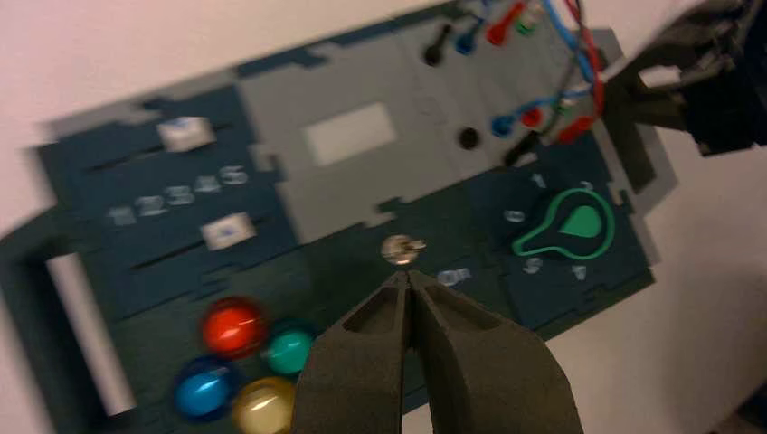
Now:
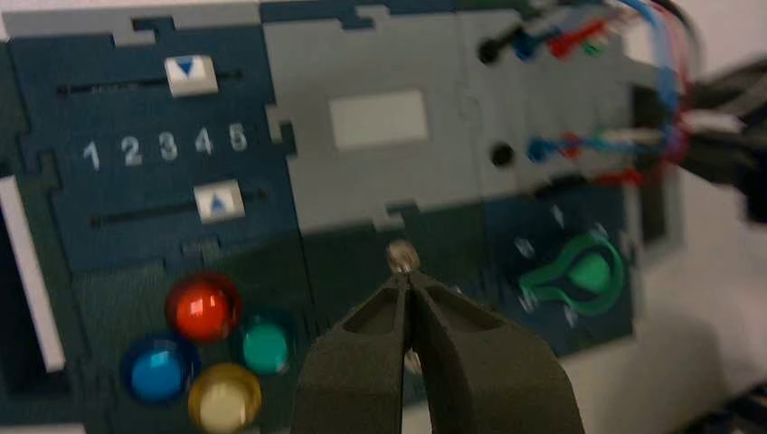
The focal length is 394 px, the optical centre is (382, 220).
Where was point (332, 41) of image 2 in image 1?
[296, 80]
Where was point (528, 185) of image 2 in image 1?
[499, 158]
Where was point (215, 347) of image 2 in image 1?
[248, 361]
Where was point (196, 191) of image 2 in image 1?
[207, 226]
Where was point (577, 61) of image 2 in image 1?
[515, 42]
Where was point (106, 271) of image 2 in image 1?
[146, 311]
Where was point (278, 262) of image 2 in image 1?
[290, 275]
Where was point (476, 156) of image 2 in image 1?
[445, 145]
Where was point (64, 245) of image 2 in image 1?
[110, 295]
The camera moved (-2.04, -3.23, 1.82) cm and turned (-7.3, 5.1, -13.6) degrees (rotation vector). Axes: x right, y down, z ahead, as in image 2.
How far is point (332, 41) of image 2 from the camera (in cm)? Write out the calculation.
In image 1: (296, 80)
Lens distortion: small
With the camera's turn undone = (296, 80) rotated by (7.3, -5.1, 13.6) degrees = (297, -5)
Disparity in y = -5 - 41 = -46 px
Pixels from centre = -5 - 220 = -225 px
Depth = (focal length · move down - pixels from centre · move ahead) / disparity = (394 · (-3.23) - (-225) · 1.82) / (-46) = (-1272.62 - (-409.5)) / (-46) = -863.12 / (-46) = 18.8 cm
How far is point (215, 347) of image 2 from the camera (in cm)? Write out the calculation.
In image 1: (248, 361)
Lens distortion: small
With the camera's turn undone = (248, 361) rotated by (7.3, -5.1, 13.6) degrees = (189, 272)
Disparity in y = 272 - 347 = -75 px
Pixels from centre = 272 - 220 = 52 px
Depth = (focal length · move down - pixels from centre · move ahead) / disparity = (394 · (-3.23) - 52 · 1.82) / (-75) = (-1272.62 - 94.64) / (-75) = -1367.26 / (-75) = 18.2 cm
